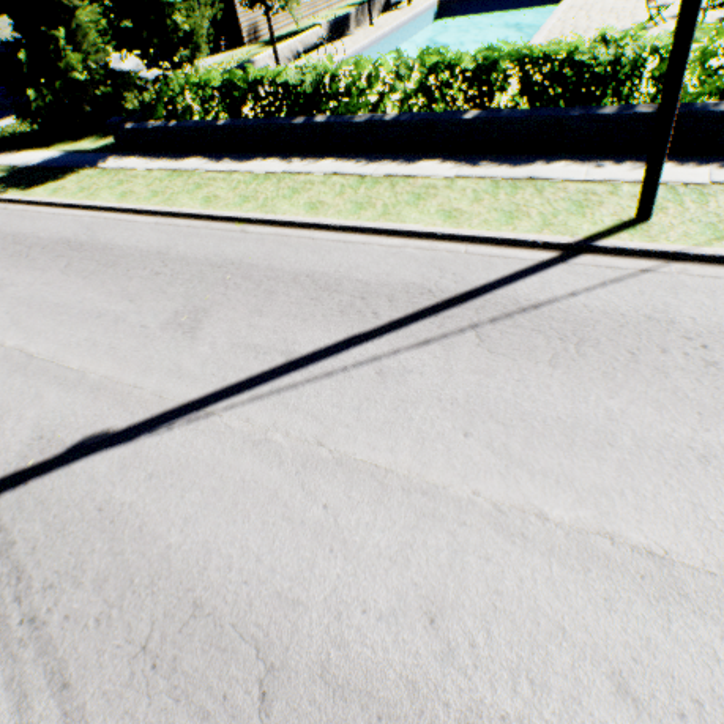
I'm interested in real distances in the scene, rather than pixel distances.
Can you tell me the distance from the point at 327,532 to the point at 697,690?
2.73 meters

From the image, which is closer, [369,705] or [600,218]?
[369,705]

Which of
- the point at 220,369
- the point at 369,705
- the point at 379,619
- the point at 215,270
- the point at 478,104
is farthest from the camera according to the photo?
the point at 478,104

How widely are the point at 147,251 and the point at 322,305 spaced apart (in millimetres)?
4360

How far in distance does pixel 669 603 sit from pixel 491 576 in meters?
1.21

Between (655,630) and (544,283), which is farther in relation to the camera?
(544,283)

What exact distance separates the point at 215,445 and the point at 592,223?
20.5ft

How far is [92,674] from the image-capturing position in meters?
4.00

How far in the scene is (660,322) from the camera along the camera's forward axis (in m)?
6.11

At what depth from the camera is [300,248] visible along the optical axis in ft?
28.2

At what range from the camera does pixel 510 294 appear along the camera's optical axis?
687 centimetres

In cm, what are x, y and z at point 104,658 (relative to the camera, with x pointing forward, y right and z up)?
(407, -207, -236)

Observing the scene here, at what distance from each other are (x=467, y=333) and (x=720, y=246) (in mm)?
3543

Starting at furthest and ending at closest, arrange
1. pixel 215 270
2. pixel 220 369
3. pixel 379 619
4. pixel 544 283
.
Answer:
pixel 215 270 > pixel 544 283 > pixel 220 369 > pixel 379 619

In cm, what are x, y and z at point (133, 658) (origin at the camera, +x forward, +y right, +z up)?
(405, -182, -233)

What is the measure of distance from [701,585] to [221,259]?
765 centimetres

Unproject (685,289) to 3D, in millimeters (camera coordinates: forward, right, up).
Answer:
(6493, 3944, 924)

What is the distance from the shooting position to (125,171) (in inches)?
510

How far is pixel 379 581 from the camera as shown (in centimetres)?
429

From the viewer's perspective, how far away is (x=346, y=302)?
724 centimetres

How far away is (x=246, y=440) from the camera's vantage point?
5.54 metres

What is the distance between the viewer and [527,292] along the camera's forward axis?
6.85 metres

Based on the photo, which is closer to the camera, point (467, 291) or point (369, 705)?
point (369, 705)
